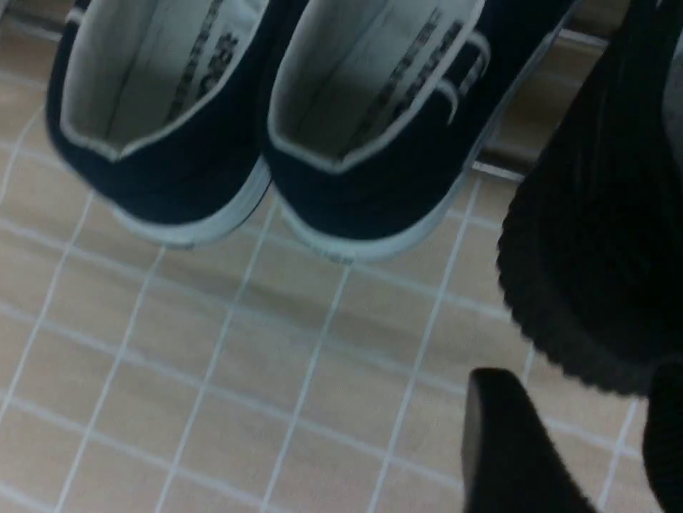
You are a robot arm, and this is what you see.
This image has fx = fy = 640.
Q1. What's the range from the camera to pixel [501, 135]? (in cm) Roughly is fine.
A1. About 33 cm

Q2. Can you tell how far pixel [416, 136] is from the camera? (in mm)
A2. About 187 mm

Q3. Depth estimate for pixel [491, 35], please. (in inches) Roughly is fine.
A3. About 8 in

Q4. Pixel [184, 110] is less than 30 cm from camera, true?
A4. Yep

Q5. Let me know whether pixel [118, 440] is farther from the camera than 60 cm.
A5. Nope

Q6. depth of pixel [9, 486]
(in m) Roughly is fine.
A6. About 0.32 m

